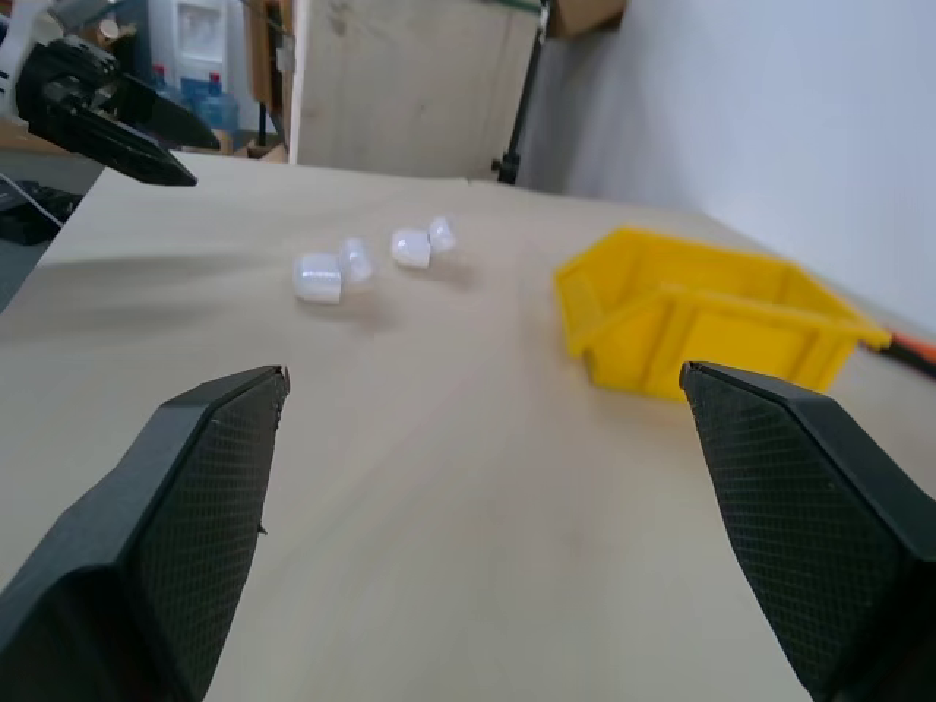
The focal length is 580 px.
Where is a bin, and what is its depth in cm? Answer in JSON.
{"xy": [651, 303], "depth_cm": 33.8}
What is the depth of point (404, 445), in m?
0.285
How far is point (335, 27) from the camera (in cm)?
93.6
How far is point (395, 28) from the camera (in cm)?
96.4
